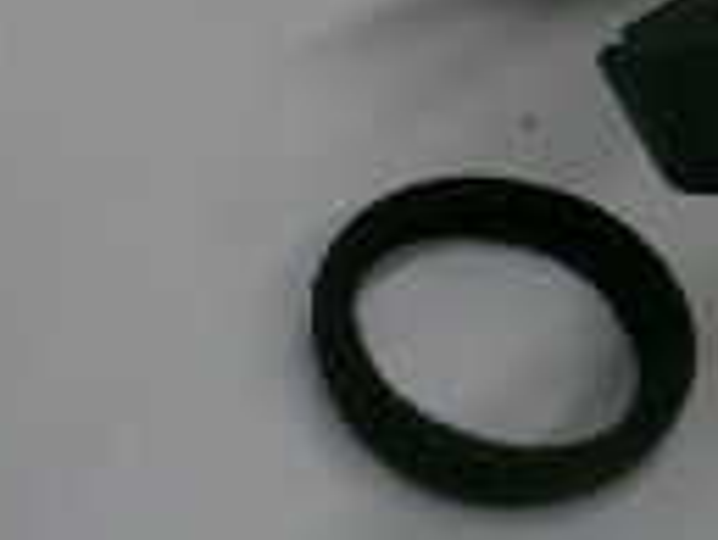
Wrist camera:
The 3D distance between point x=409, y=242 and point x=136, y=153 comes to 0.037 m.
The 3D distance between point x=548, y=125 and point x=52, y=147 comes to 0.069 m.
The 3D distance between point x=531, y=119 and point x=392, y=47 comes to 0.022 m.
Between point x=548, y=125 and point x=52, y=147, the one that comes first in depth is point x=52, y=147.
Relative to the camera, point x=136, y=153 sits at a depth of 0.158 m.
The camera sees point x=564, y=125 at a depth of 0.181 m.
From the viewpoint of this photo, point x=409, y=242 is 0.159 m away.
